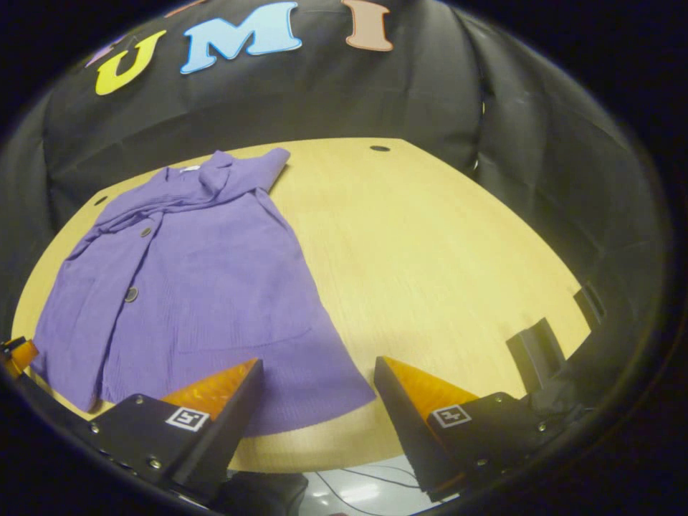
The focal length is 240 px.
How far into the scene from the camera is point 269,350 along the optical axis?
147 millimetres

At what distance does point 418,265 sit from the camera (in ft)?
0.74

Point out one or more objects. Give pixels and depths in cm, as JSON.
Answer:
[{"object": "table", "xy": [432, 251], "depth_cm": 24.2}, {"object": "garment", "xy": [195, 287], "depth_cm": 18.0}]

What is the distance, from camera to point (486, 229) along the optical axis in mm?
281

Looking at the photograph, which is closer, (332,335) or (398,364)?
(398,364)

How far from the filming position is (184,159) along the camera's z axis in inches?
20.15

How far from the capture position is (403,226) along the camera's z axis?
0.899 feet

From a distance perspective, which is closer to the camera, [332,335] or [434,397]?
[434,397]

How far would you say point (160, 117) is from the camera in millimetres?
373

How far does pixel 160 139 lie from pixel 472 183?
2.724ft

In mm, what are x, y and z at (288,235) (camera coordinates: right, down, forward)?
(-59, -27, 238)

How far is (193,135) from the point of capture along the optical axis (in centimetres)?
46.5

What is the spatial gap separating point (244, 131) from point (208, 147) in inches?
4.64

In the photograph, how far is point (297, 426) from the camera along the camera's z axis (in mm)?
108

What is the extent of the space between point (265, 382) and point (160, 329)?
108mm

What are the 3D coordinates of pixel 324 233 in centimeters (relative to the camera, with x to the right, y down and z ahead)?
(-2.2, -3.0, 25.5)

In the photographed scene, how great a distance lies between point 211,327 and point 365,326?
124 mm

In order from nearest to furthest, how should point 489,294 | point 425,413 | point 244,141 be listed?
1. point 425,413
2. point 489,294
3. point 244,141
